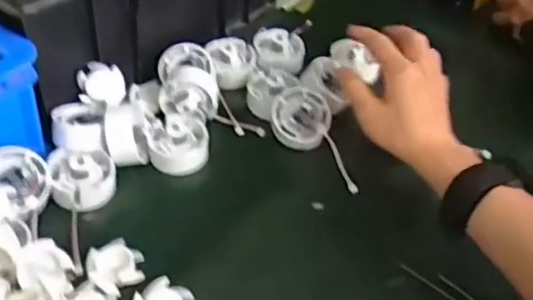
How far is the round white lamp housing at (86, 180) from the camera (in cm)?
52.7
